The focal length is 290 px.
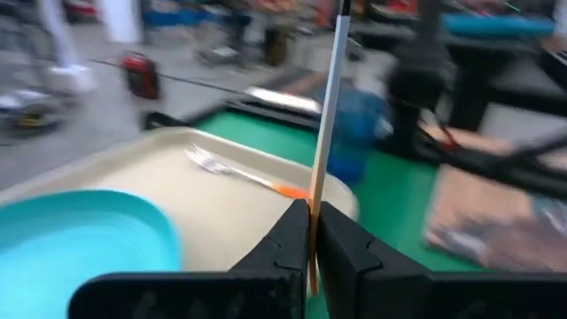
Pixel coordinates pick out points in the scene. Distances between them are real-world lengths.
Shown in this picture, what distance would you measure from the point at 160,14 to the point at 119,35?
0.85 metres

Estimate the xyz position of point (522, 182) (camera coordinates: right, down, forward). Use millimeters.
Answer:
(330, 29, 397)

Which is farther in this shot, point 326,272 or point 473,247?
point 473,247

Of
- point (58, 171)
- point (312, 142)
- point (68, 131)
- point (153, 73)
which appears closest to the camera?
point (58, 171)

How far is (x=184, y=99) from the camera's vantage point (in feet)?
10.66

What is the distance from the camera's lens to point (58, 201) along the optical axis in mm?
304

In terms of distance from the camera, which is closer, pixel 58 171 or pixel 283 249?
pixel 283 249

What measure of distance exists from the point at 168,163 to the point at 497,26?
30.38 inches

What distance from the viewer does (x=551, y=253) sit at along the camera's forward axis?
29.4 cm

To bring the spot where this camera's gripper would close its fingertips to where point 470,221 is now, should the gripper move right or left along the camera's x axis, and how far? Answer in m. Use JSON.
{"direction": "right", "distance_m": 0.205}

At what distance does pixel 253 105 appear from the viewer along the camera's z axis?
62.3cm

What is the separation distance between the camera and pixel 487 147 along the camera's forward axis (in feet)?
1.62

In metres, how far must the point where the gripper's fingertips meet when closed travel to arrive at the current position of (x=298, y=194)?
0.27

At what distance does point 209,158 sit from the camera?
45.0 cm

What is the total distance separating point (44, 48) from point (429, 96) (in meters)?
3.77

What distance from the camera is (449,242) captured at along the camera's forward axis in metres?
0.30

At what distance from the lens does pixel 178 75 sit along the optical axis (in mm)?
4054

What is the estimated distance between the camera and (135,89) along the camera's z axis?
3271 millimetres

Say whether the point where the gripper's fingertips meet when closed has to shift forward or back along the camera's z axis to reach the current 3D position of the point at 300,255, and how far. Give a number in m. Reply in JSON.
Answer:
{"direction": "back", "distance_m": 0.046}

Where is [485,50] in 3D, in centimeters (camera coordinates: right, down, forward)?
(46.3, -26.1, 66.0)

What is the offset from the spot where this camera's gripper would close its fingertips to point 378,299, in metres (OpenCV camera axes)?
(0.006, 0.006, -0.059)

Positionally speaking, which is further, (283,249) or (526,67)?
(526,67)

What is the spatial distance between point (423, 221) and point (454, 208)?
45 mm

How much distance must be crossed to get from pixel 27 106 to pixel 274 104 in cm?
312.9

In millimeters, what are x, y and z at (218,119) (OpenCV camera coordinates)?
(-138, -88, 588)

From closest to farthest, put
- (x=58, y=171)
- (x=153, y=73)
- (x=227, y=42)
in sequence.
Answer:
1. (x=58, y=171)
2. (x=153, y=73)
3. (x=227, y=42)

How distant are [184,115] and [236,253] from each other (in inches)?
13.84
